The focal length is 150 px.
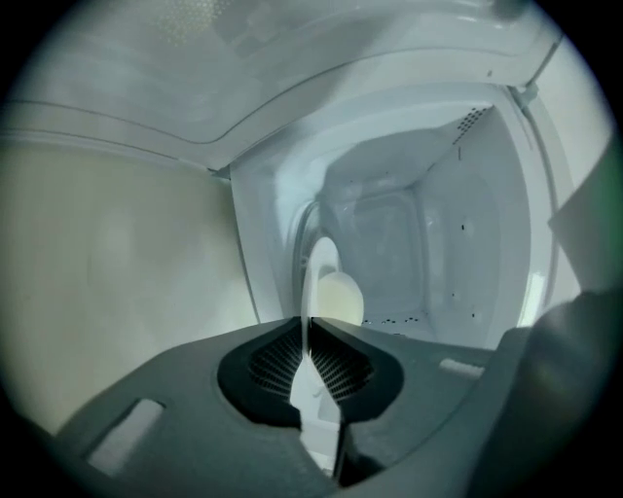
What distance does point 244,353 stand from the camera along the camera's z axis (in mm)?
56

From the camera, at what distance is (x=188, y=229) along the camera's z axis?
0.308 feet

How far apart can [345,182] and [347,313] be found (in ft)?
0.687

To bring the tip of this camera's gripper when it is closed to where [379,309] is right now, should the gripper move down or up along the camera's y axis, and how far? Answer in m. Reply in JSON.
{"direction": "down", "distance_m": 0.098}

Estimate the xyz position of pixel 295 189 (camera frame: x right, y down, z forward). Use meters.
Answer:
(-0.015, -0.061, 0.149)

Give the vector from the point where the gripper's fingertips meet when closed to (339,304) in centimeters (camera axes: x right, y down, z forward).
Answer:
(2.3, 0.8, 3.6)

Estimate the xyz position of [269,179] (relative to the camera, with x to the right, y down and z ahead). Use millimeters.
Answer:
(-33, -55, 111)

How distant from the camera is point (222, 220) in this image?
4.85 inches

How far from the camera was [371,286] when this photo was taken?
32.7 centimetres

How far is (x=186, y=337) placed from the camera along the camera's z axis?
78 mm

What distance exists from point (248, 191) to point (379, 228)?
0.288 meters

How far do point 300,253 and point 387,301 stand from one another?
284 mm

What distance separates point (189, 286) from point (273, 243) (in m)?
0.073

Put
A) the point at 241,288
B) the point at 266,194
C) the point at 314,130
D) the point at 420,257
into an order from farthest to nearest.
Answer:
the point at 420,257 → the point at 241,288 → the point at 266,194 → the point at 314,130

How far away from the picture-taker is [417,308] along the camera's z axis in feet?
0.902

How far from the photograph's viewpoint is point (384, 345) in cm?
6.0

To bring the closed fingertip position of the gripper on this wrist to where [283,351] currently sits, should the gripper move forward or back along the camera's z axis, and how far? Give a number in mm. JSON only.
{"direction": "back", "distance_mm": 30}

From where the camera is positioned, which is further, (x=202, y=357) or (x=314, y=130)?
(x=314, y=130)

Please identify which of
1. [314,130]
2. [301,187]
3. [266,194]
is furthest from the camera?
[301,187]

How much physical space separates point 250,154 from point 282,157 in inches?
0.95

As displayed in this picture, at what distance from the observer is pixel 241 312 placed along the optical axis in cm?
12.8

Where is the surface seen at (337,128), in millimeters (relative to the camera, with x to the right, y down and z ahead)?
(18, -74, 77)

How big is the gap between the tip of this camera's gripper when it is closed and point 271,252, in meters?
0.062

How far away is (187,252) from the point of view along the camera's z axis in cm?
9.2

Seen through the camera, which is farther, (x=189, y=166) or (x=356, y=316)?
(x=356, y=316)

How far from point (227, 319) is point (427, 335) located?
332mm

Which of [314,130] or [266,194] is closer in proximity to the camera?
[314,130]
